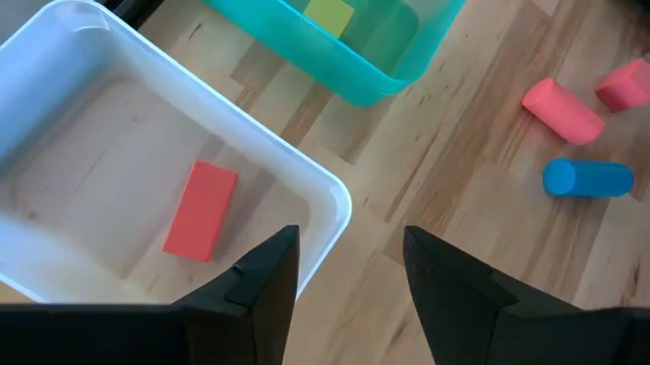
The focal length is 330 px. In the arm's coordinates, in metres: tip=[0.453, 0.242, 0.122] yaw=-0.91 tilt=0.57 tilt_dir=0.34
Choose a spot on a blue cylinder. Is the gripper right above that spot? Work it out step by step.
Blue cylinder: at (587, 178)
Where the gripper would land: (322, 245)
Error right in the image ≈ 0.226 m
Error up in the image ≈ 0.053 m
Image right, in the arm's axes = (cos(yaw), sin(yaw)) = (cos(-0.91), sin(-0.91)) = (0.614, -0.790)
Image up, in the arm's axes = (-sin(yaw), cos(yaw)) = (0.790, 0.614)
Move = error right · image right + error up · image up = 0.226 · (0.614, -0.790) + 0.053 · (0.790, 0.614) = (0.181, -0.146) m
Target = tip + move = (0.453, 0.242) + (0.181, -0.146) = (0.634, 0.096) m
Distance to move = √(0.181² + (-0.146)²) = 0.233 m
Lined up (within 0.02 m)? 0.233 ≥ 0.02, so no
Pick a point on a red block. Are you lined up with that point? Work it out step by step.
Red block: at (210, 184)
Where the gripper would land: (322, 245)
Error right in the image ≈ -0.065 m
Error up in the image ≈ 0.039 m
Image right, in the arm's axes = (cos(yaw), sin(yaw)) = (cos(-0.91), sin(-0.91)) = (0.614, -0.790)
Image up, in the arm's axes = (-sin(yaw), cos(yaw)) = (0.790, 0.614)
Move = error right · image right + error up · image up = -0.065 · (0.614, -0.790) + 0.039 · (0.790, 0.614) = (-0.009, 0.075) m
Target = tip + move = (0.453, 0.242) + (-0.009, 0.075) = (0.444, 0.317) m
Distance to move = √((-0.009)² + 0.075²) = 0.076 m
Lined up (within 0.02 m)? 0.076 ≥ 0.02, so no
